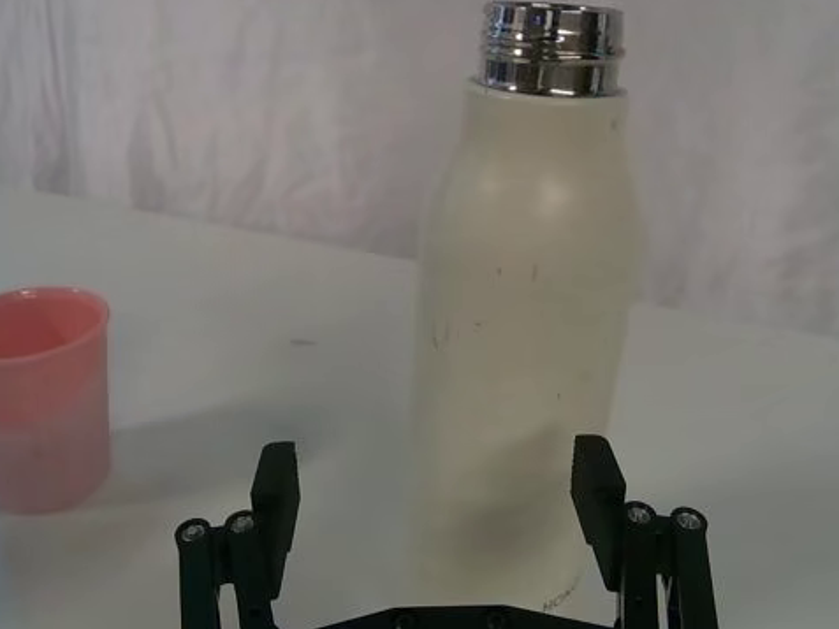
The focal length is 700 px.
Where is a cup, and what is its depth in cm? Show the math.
Position in the image: (34, 427)
Edges: (20, 289), (23, 512)
Size in pixels = √((23 − 20)² + (512 − 289)²) = 223 px
True size ≈ 9.9 cm
Distance from the camera = focal length × true size / size in pixels = 700 × 9.9 / 223 = 31.1 cm
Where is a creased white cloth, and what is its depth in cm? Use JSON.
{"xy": [245, 53], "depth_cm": 65.5}
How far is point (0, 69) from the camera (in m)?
0.76
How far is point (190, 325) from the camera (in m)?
0.47
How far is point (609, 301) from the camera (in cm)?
19.5
